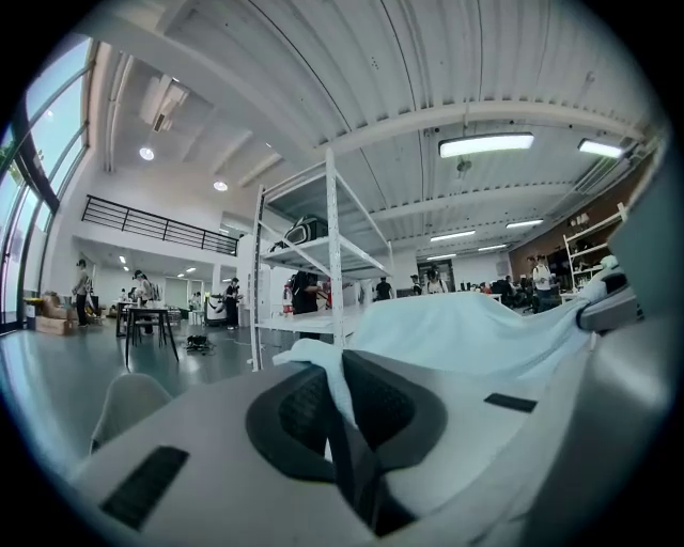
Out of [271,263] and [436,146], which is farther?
[436,146]

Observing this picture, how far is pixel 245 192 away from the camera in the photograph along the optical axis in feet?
19.689

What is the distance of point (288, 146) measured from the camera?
4.521ft

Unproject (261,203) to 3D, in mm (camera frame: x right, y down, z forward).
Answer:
(-576, -477, 1055)

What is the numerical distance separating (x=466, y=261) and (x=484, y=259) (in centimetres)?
68.9

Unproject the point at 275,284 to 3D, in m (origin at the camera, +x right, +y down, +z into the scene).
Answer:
(-2.286, 0.542, 5.376)

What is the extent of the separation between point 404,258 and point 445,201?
9.837 feet

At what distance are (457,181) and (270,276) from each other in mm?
5791

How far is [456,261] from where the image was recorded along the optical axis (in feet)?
16.451

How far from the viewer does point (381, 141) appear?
1.622 meters

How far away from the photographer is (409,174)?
7.230 feet

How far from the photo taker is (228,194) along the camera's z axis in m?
5.617

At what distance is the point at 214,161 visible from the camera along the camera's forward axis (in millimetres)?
3928

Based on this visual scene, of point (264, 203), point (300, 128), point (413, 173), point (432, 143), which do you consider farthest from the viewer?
point (413, 173)

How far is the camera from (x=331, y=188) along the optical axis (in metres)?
0.774

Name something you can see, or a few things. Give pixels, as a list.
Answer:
- cloth (471, 330)

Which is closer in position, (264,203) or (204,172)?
(264,203)

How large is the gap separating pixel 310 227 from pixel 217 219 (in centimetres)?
671.4
